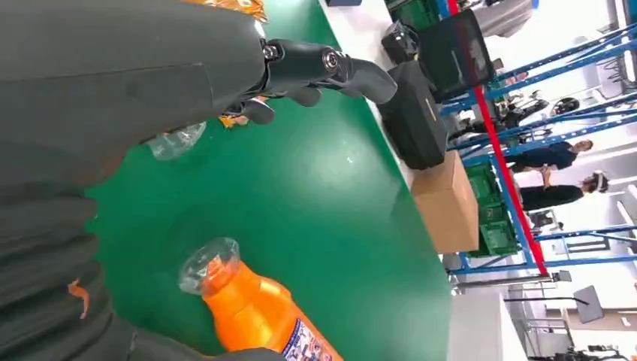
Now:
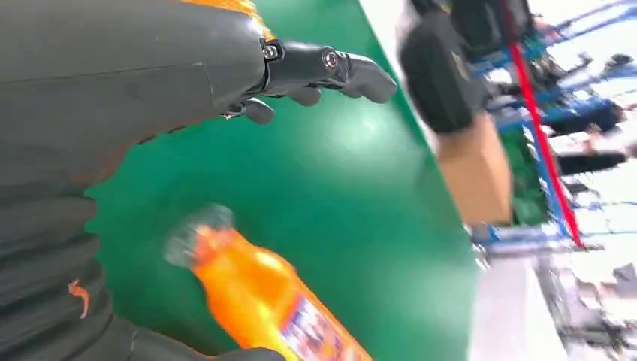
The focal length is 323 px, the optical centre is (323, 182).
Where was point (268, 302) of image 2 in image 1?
[270, 327]
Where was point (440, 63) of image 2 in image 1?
[413, 106]
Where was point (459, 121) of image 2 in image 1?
[430, 157]
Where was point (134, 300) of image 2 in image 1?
[147, 326]
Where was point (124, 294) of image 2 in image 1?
[138, 320]
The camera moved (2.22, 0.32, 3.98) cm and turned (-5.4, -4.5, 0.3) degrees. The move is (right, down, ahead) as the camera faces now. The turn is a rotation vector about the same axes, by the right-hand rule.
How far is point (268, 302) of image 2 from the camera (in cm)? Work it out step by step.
In image 1: (270, 327)
Lens distortion: small
With the camera's turn undone = (270, 327) rotated by (5.4, 4.5, -0.3) degrees = (298, 291)
Shift in x = 298 − 268 = 30 px
Pixels from centre = 298 − 323 = -25 px
Depth = (focal length × move right − pixels from centre × move ahead) ÷ shift = (323 × 2.22 − (-25) × 3.98) ÷ 30 = (717.06 − (-99.5)) ÷ 30 = 816.56 ÷ 30 = 27.2 cm
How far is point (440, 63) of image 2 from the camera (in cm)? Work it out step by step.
In image 1: (413, 106)
Lens distortion: small
With the camera's turn undone = (413, 106) rotated by (5.4, 4.5, -0.3) degrees = (443, 70)
Shift in y = 70 − 63 = 7 px, too small to triangulate
Depth by eye ≈ 71.3 cm
